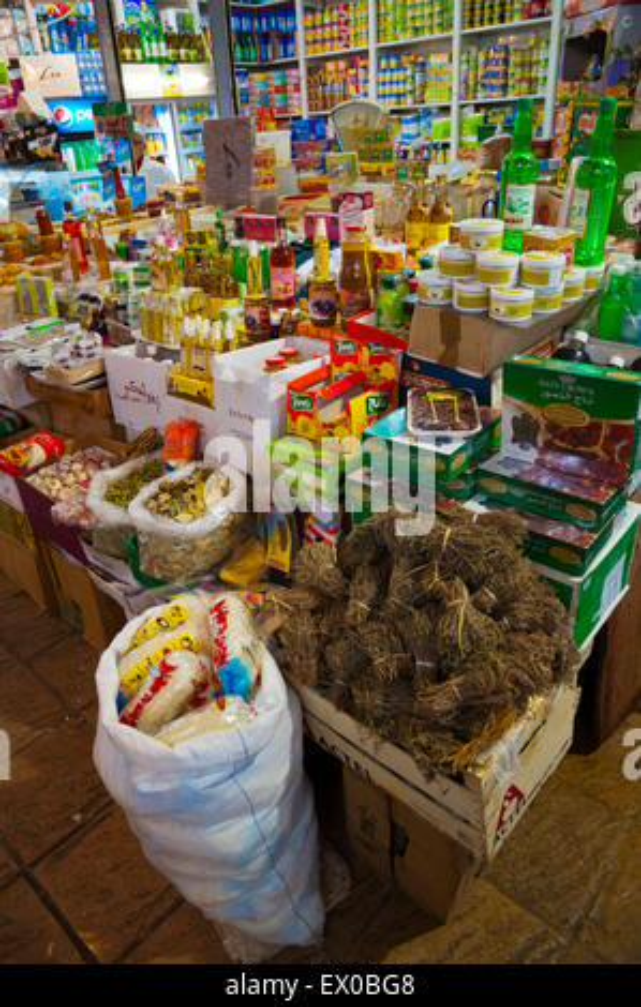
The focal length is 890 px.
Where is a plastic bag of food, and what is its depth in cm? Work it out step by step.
Location: (224, 808)
Edge pixels: (116, 637), (309, 941)
Apparent size = √((309 - 116)² + (941 - 637)²) = 360 px
Real size ≈ 60.0 cm
Depth = focal length · real size / apparent size = 890 · 60.0 / 360 = 148.3 cm
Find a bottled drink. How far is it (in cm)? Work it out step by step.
Location: (594, 189)
Edge pixels: (586, 264), (607, 99)
Apparent size = √((607 - 586)² + (264 - 99)²) = 166 px
Real size ≈ 36.2 cm
Depth = focal length · real size / apparent size = 890 · 36.2 / 166 = 194.1 cm
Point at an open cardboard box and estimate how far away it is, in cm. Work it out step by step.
Location: (481, 337)
Edge pixels: (410, 343), (582, 313)
Apparent size = √((582 - 410)² + (343 - 313)²) = 175 px
Real size ≈ 35.7 cm
Depth = focal length · real size / apparent size = 890 · 35.7 / 175 = 181.6 cm
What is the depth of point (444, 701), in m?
1.390
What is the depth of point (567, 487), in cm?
161.4
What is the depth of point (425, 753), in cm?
143.4
